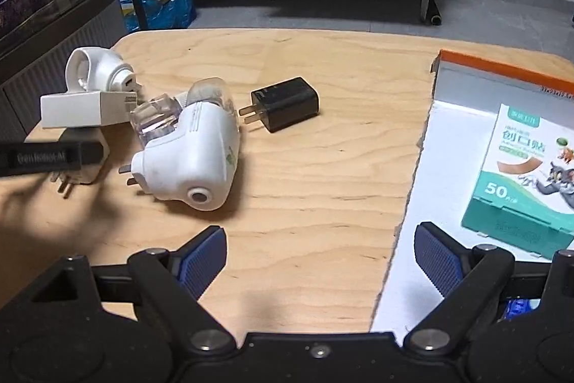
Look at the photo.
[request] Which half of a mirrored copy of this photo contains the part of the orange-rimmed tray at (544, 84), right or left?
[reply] Left
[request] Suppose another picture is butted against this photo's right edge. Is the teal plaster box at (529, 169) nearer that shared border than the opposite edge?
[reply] Yes
